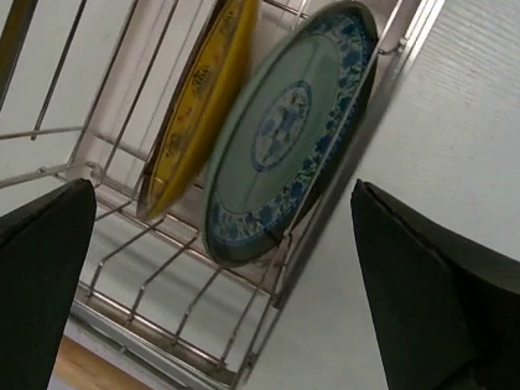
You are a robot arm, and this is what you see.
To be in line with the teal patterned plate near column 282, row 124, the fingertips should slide 3 centimeters right.
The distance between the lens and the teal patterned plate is 25 centimeters.
